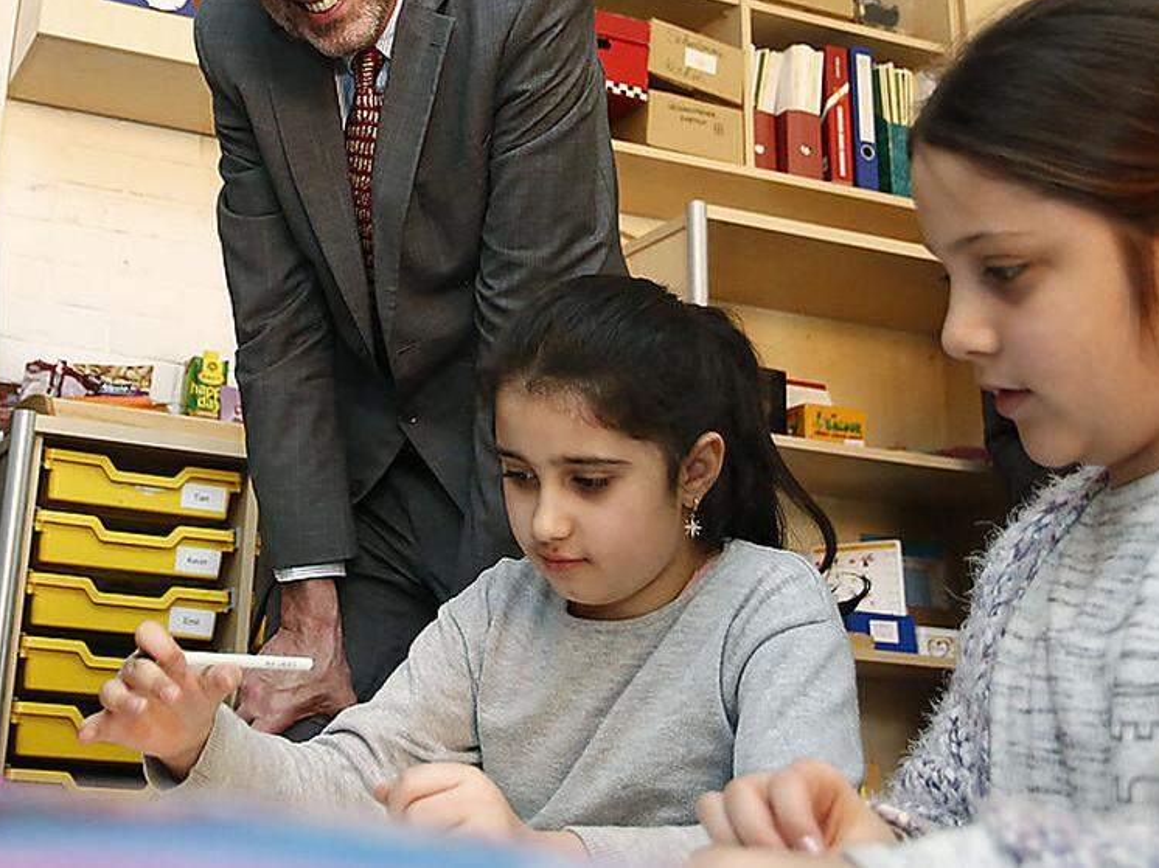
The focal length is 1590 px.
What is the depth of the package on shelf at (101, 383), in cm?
289.3
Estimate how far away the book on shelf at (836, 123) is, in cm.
346.7
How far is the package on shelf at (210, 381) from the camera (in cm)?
296.7
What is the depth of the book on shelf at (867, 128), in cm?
347.9
